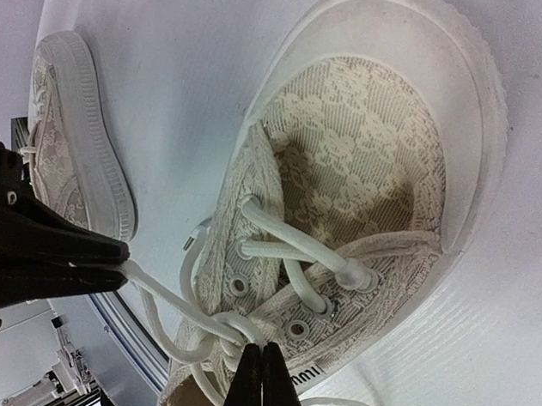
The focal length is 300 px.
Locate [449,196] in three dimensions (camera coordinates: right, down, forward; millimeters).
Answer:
(47, -2, 69)

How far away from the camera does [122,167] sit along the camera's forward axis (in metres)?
0.243

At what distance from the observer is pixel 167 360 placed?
29.7 centimetres

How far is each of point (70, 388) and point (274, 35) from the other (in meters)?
1.151

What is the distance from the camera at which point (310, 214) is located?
0.113 metres

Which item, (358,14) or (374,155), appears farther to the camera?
(374,155)

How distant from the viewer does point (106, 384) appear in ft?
1.783

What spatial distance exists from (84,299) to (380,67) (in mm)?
514

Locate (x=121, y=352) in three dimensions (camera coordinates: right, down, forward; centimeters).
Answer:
(-22.2, 22.4, 36.5)

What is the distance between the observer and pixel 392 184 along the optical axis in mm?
91

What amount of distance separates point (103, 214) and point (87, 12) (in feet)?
0.758

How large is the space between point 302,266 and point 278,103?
0.179ft

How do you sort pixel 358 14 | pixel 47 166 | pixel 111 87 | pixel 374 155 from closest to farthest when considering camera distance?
pixel 358 14, pixel 374 155, pixel 47 166, pixel 111 87

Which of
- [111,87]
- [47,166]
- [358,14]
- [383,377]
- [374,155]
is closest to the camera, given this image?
[358,14]

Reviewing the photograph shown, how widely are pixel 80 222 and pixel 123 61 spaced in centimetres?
14.1

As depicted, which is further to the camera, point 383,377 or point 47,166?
point 47,166

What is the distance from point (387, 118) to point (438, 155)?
0.058 feet

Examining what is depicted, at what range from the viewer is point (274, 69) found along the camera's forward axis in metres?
0.088

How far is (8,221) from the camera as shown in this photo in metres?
0.070

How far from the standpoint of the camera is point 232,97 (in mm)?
159

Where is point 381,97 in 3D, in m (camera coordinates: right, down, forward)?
(0.030, -0.028, 0.073)

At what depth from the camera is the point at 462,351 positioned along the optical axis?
0.117 meters

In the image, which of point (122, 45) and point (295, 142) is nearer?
point (295, 142)
